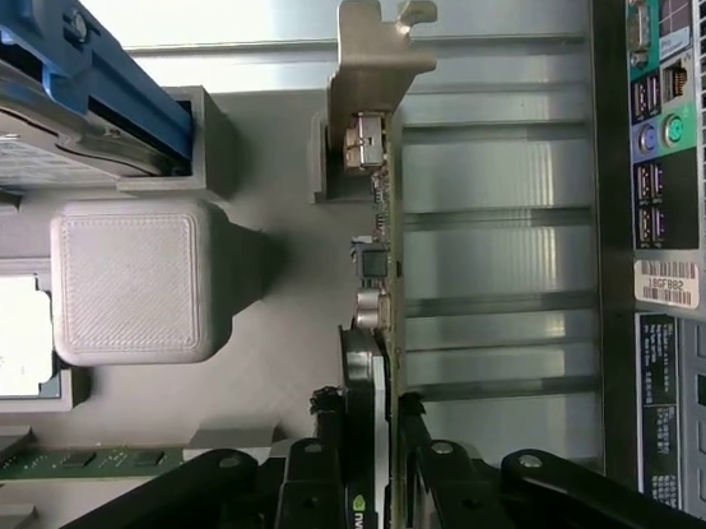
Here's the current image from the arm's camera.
- Say the depth of the point at x=409, y=139. Roughly is fine. Use a full sentence.
- In camera coordinates, the point at x=409, y=139 has a depth of 23 cm.
- Along the viewing direction, how far away is the point at x=560, y=0? Roughly is fine. Tell me briefly.
- The depth of the point at x=560, y=0 is 23 cm.
- Given the gpu near x=377, y=247 and the point at x=659, y=528, return the one closer to the camera. Use a full sentence.
- Of the gpu near x=377, y=247 and the point at x=659, y=528, the shallower in depth is the point at x=659, y=528.
- Measured from the camera, is the point at x=186, y=135 farther than the point at x=414, y=89? True or false?
- False
- how far away is the point at x=351, y=182 from the camera in this shot
Roughly is fine. Tell me briefly.
- The point at x=351, y=182 is at a depth of 22 cm.
